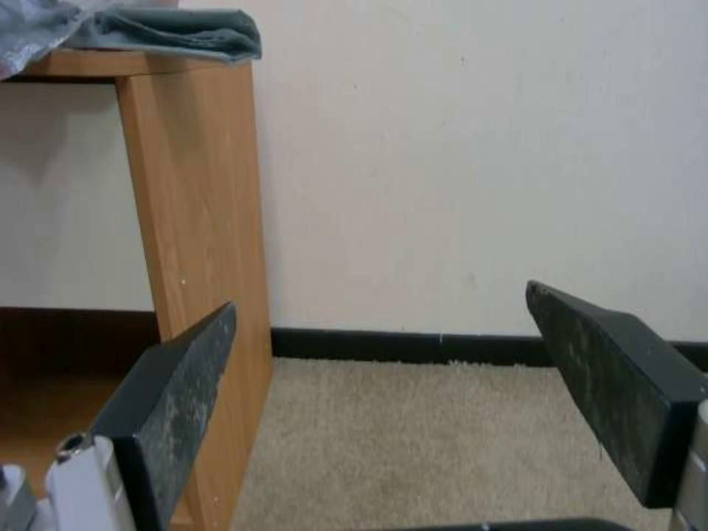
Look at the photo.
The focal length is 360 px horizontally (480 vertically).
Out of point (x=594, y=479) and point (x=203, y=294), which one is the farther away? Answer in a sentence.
That would be point (x=594, y=479).

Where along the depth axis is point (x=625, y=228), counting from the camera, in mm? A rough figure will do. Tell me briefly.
About 706mm from the camera.

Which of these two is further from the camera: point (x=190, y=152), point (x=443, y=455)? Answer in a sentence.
Point (x=443, y=455) is the farther one.

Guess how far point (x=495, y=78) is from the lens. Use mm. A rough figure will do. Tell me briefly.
614mm from the camera.

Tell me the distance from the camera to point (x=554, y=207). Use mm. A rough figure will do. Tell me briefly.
About 692mm from the camera.

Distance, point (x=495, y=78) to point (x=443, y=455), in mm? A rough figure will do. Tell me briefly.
Roughly 488mm in a straight line.

